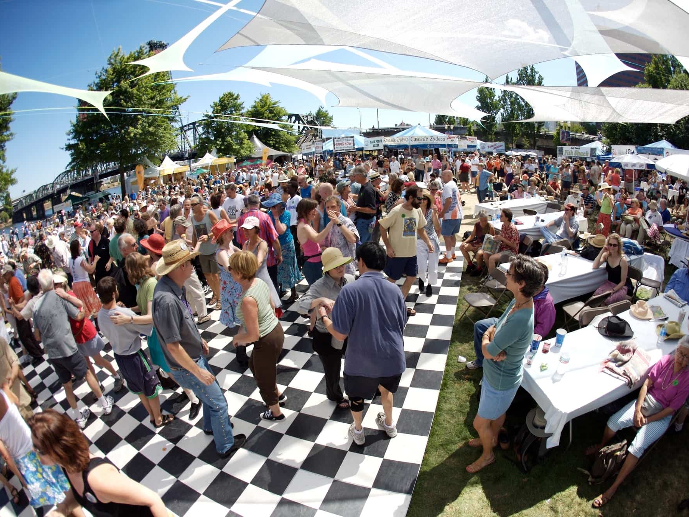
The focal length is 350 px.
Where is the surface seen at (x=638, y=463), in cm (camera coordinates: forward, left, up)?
(256, -221, -154)

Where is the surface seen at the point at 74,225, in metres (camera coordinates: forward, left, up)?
(6.18, 4.64, 0.58)

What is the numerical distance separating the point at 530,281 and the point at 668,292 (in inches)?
116

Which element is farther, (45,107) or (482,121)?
(482,121)

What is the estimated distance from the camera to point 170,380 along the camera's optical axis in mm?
3695

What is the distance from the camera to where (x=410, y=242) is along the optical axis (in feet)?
13.4

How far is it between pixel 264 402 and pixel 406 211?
247 cm

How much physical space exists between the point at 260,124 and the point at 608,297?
6.30 meters

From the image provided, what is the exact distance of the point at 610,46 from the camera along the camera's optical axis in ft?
10.5

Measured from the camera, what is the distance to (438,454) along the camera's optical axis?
106 inches

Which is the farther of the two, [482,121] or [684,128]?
[684,128]

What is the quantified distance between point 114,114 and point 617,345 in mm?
17707

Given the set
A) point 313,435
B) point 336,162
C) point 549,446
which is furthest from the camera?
point 336,162

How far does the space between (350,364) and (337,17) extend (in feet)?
10.4

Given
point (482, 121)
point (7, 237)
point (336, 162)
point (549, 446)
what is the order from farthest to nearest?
point (336, 162) → point (482, 121) → point (7, 237) → point (549, 446)

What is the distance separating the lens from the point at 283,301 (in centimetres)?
518

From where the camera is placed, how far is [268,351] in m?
2.75

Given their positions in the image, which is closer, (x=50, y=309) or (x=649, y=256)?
(x=50, y=309)

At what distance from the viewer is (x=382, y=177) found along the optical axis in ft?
31.5

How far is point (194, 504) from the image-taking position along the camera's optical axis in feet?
8.17

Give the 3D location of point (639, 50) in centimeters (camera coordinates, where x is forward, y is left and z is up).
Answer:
(320, -277, 195)

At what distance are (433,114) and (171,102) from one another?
1632 centimetres

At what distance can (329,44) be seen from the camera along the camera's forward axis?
12.8 feet
